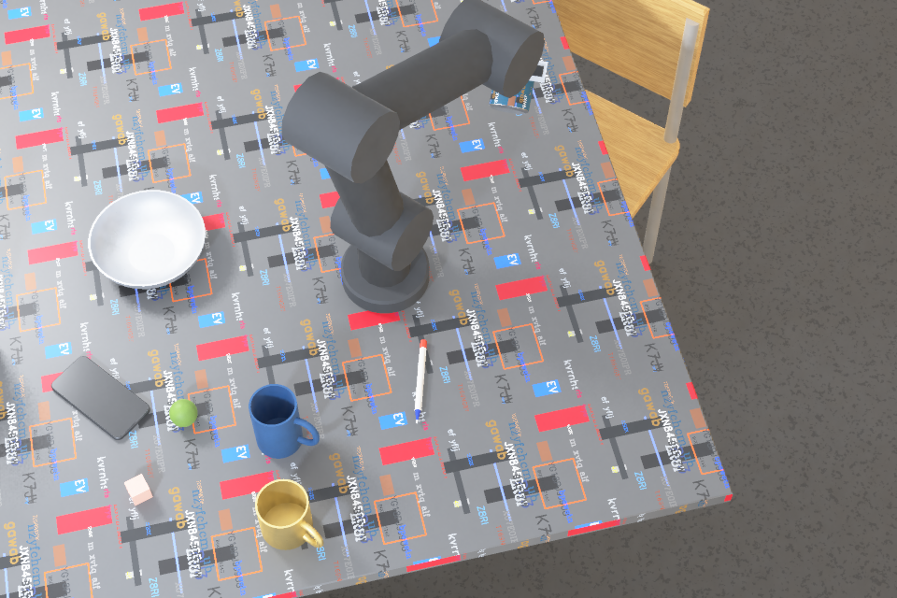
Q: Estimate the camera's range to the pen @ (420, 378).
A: 2.35 m
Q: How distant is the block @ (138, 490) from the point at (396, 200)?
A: 0.57 m
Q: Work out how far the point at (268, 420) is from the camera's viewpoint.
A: 2.32 m
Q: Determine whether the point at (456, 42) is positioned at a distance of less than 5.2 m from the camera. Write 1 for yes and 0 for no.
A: 1
